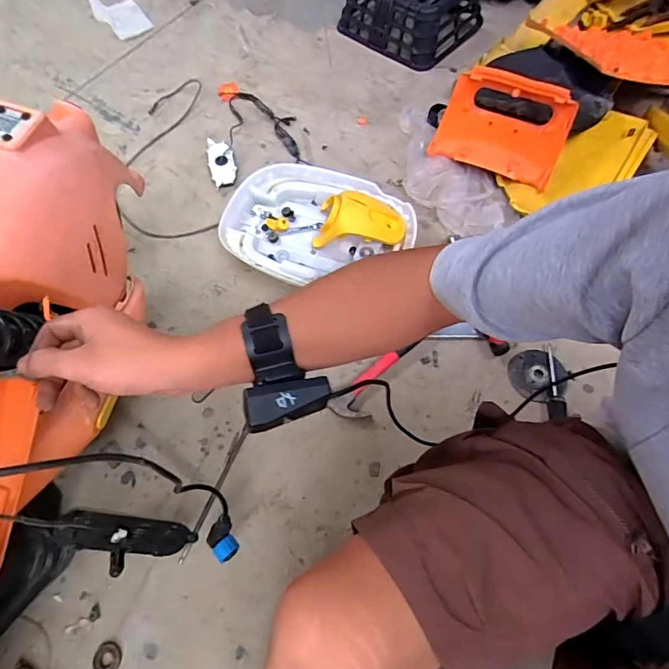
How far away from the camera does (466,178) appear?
0.933m

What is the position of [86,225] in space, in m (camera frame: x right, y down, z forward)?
(-0.268, -0.117, 0.458)

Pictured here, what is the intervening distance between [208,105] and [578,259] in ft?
3.476

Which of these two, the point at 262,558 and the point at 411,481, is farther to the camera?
the point at 262,558

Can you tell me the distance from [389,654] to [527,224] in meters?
0.306

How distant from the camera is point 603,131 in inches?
37.19

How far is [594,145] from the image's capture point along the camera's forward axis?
94.7cm

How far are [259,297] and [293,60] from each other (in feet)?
2.389

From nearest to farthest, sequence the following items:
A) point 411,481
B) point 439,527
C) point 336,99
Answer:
point 439,527 → point 411,481 → point 336,99

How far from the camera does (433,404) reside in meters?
0.711

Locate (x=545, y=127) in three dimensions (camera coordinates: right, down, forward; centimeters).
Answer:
(40.0, -39.7, 86.4)

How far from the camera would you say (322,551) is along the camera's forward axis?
617mm

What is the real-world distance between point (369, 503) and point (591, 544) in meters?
0.343

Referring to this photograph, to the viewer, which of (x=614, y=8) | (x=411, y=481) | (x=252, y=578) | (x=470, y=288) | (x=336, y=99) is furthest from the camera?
(x=614, y=8)

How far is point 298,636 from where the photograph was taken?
0.311 meters

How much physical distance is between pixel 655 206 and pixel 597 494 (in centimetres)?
24.9

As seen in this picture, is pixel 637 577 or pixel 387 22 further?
pixel 387 22

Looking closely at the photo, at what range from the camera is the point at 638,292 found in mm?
230

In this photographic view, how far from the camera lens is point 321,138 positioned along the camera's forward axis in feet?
3.256

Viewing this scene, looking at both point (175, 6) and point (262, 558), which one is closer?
point (262, 558)

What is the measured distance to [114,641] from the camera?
22.05 inches

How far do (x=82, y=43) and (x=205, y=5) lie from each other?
36.9 centimetres

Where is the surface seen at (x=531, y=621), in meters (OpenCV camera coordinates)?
(0.141, 0.207, 0.326)
